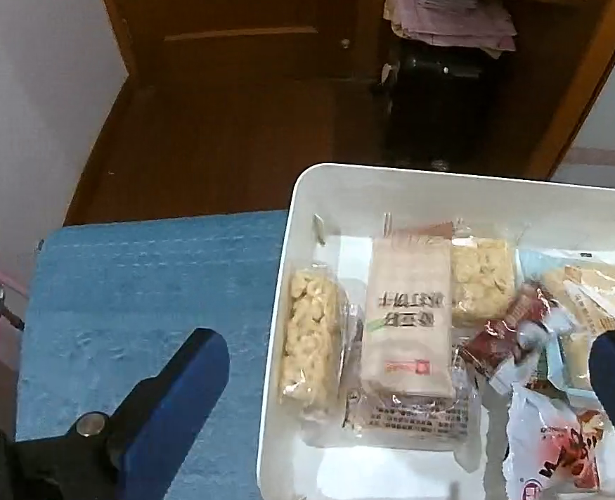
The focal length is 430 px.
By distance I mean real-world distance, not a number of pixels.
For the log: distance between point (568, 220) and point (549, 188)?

1.9 inches or so.

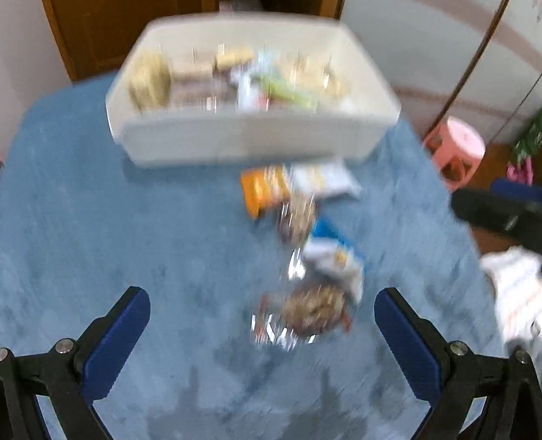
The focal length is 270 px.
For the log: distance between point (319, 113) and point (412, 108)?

44.6 inches or so.

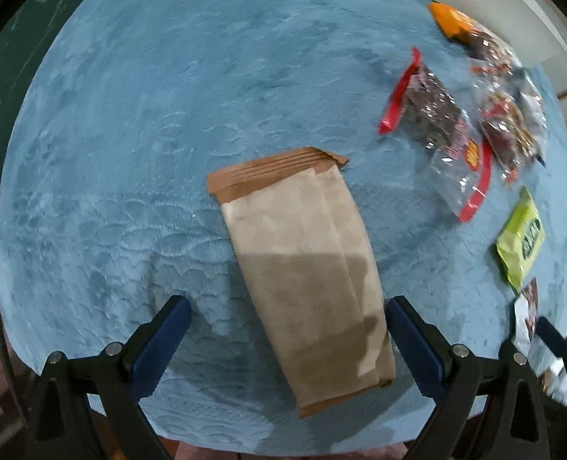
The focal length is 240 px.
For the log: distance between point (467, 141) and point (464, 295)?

3.2 inches or so.

